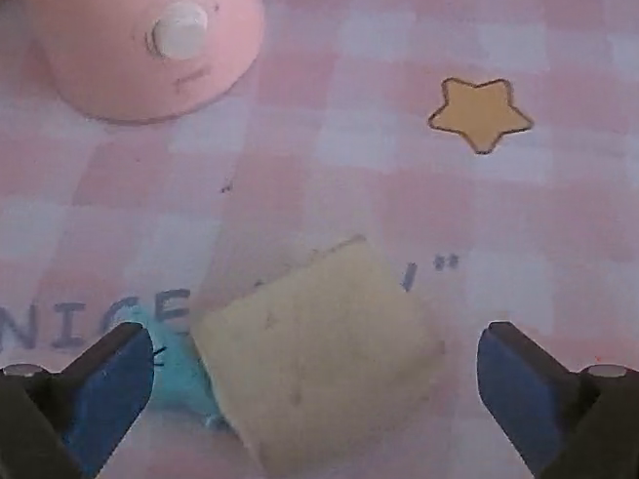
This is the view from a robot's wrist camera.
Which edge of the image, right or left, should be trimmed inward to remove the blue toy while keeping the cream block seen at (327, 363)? left
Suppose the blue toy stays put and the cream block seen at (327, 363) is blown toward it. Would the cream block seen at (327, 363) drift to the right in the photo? no
